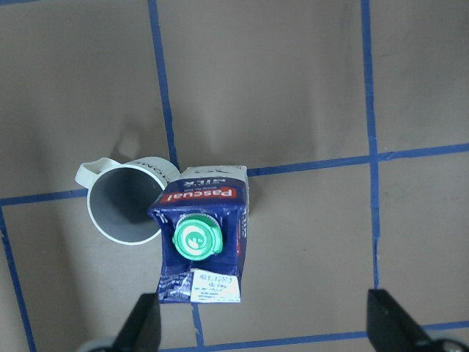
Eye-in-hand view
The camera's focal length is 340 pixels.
Input: Still short of the cup after the jaws advance 0.6 m straight ahead? Return a boolean.
Output: false
Input: In the gripper frame, how far must I translate up or down so I'm aligned with the cup, in metres? Count down as positive.
Output: -0.012
Input: Sideways move to line up with the cup, please. Give it in metres. Use signs: + is left.
Output: 0.150
